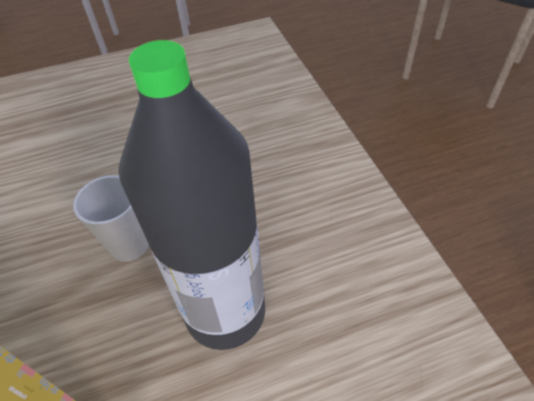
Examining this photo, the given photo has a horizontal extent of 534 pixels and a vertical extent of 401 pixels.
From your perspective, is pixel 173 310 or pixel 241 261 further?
pixel 173 310

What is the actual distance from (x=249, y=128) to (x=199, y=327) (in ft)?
1.103

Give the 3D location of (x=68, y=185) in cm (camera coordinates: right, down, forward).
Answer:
(-27.1, -2.0, 60.1)

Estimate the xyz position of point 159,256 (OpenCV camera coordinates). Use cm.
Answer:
(-7.9, 4.1, 32.7)

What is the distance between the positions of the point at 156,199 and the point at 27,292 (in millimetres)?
327

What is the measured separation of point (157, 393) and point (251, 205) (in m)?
0.231

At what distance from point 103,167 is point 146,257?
17.3 centimetres

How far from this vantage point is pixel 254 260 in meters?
0.367

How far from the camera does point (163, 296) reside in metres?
0.491

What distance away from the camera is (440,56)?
2103mm

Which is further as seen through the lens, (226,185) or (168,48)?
(226,185)

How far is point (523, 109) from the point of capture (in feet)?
6.042

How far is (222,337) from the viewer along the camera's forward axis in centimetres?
42.4

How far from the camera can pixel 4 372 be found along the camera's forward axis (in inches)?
8.98

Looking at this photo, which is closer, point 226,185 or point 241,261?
point 226,185

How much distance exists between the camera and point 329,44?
7.233ft

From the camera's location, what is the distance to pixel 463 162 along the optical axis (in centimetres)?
167.1
